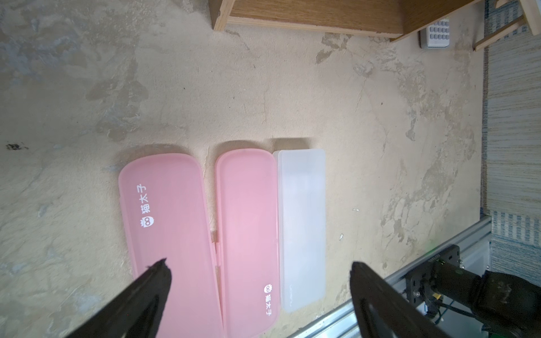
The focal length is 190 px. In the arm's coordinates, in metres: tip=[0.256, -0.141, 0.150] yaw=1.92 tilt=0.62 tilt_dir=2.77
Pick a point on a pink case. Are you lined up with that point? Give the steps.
Pink case: pixel (246, 186)
Where the gripper would land if it went straight down: (212, 208)
Error right in the image ~ 0.036 m
Error up in the image ~ 0.025 m
Image right, in the arm's axes = (cos(yaw), sin(yaw)) = (cos(1.92), sin(1.92)) = (-0.342, 0.940)
Image up, in the arm's axes = (-sin(yaw), cos(yaw)) = (-0.940, -0.342)
Move = error right * image right + error up * image up = 0.036 * (-0.342, 0.940) + 0.025 * (-0.940, -0.342) = (-0.036, 0.025) m
Goal = tip + move = (0.256, -0.141) + (-0.036, 0.025) = (0.220, -0.116) m
Length of the move = sqrt((-0.036)**2 + 0.025**2) = 0.044 m
Lined up (within 0.02 m)? 0.044 >= 0.02, so no
